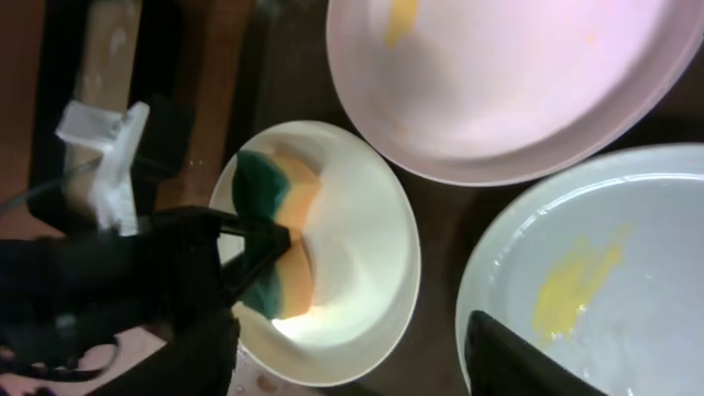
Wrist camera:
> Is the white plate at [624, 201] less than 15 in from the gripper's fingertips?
Yep.
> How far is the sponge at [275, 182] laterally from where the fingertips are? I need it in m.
Left 0.050 m.
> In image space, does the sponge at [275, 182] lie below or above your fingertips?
Above.
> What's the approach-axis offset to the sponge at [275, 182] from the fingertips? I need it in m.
0.148 m.
